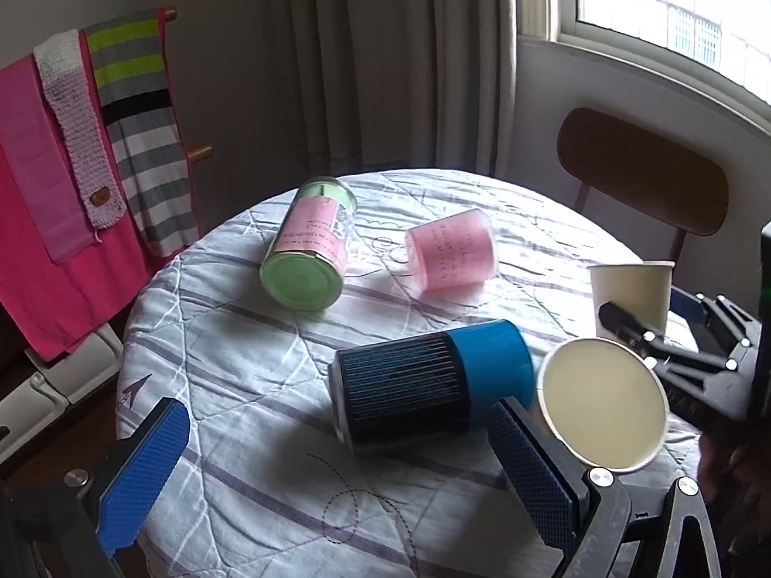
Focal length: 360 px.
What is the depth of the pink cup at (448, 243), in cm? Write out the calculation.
Actual size: about 5.7 cm
Edge pixels: (442, 218), (459, 285)
Size in pixels = sqrt((459 - 442)^2 + (285 - 218)^2) = 69 px
Depth = focal length * actual size / size in pixels = 360 * 5.7 / 69 = 29.7 cm
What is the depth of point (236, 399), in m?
0.238
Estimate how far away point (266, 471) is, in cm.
19.7
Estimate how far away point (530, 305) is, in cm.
27.7
